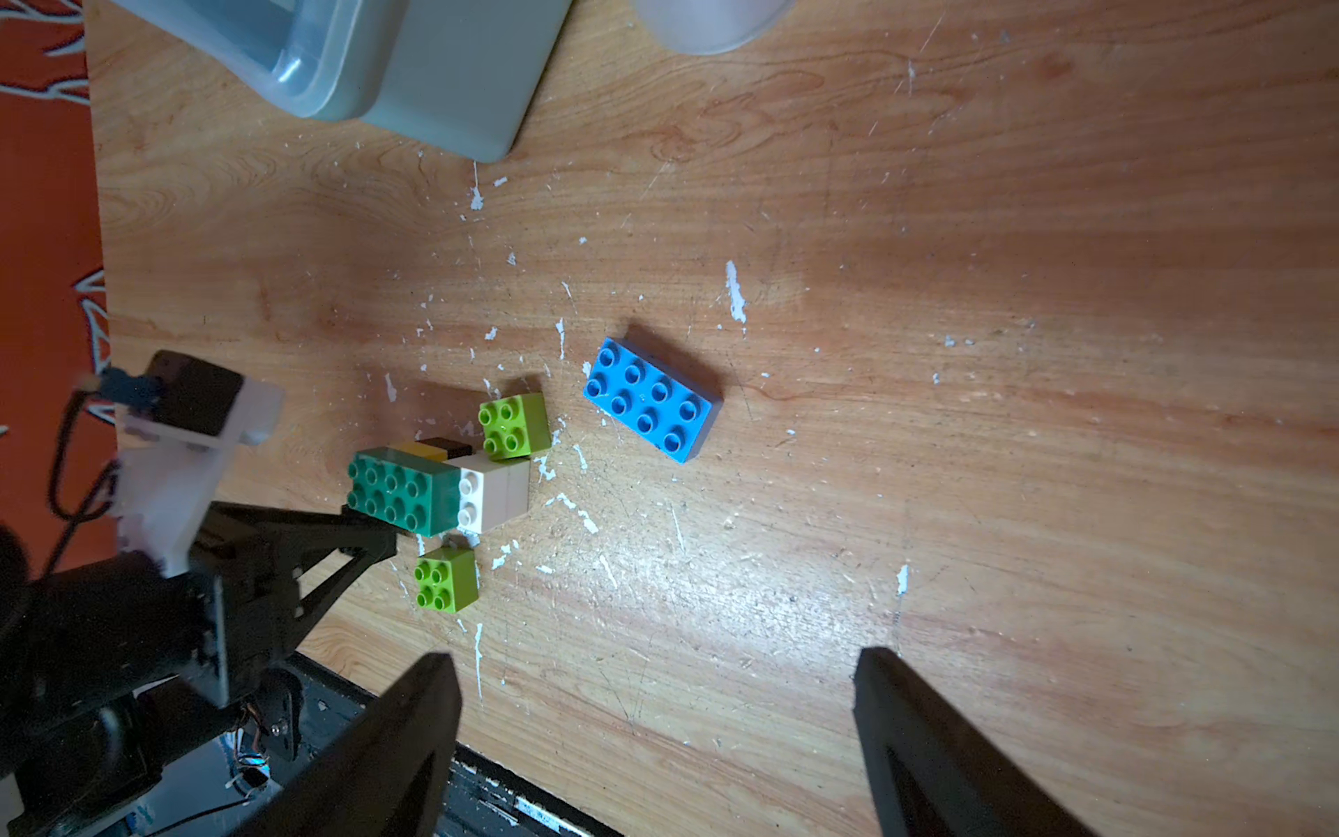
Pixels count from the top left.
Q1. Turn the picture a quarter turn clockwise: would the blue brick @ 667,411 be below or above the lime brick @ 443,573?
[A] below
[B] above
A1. A

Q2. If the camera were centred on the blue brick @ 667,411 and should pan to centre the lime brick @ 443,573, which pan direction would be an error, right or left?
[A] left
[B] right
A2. B

